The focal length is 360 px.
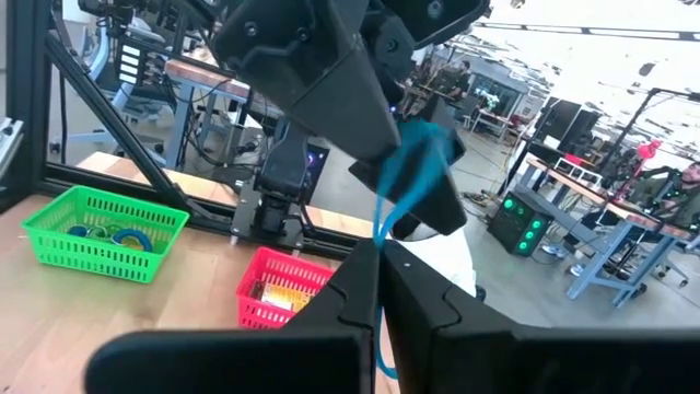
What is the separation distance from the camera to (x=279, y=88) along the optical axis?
0.124 metres

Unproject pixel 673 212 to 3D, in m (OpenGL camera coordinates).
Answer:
(2.737, -0.157, -2.964)

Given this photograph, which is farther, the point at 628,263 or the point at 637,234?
the point at 628,263

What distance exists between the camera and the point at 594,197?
9.778ft

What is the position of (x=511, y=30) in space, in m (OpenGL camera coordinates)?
(2.172, 2.193, -4.702)

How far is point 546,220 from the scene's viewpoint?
3.299 metres

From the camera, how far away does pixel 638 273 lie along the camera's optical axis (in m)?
3.182

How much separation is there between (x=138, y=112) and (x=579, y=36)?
4861mm

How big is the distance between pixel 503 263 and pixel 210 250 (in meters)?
3.071

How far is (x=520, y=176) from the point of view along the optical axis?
389.3 cm

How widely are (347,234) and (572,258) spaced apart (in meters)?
3.852

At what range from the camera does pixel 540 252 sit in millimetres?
3671

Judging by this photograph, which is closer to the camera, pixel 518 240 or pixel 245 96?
pixel 245 96

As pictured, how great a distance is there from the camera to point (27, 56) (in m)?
0.445

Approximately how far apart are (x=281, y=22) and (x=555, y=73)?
542.4 cm

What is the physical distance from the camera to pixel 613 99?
396.8 cm

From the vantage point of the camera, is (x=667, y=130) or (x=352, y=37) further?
(x=667, y=130)

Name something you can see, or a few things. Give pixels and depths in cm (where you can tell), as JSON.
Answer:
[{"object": "red tray", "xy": [282, 287], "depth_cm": 50.7}, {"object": "green tray", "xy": [104, 235]}, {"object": "blue band", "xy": [420, 188]}]
